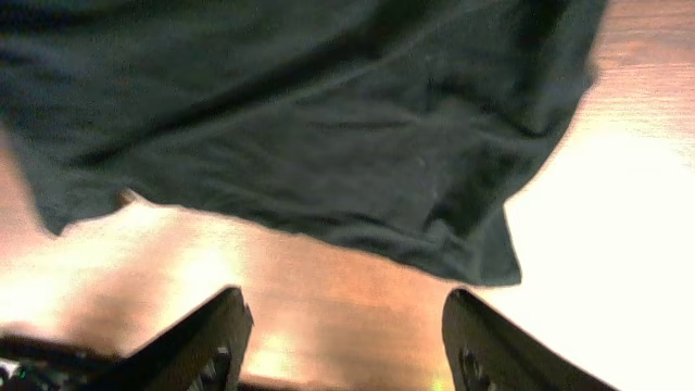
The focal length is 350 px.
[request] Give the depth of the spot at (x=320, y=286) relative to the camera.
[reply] ~11 inches.
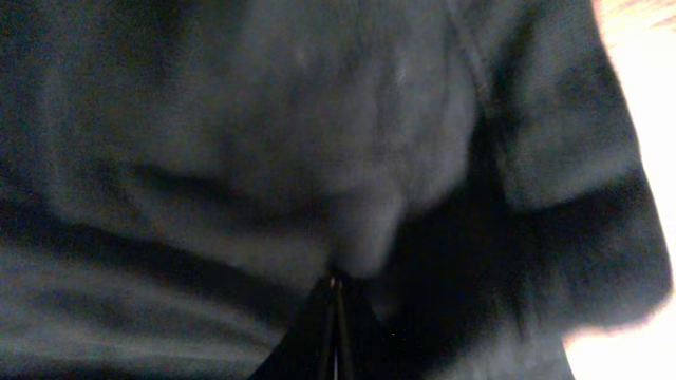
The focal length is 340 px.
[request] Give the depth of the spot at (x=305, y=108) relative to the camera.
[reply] ~3 inches.
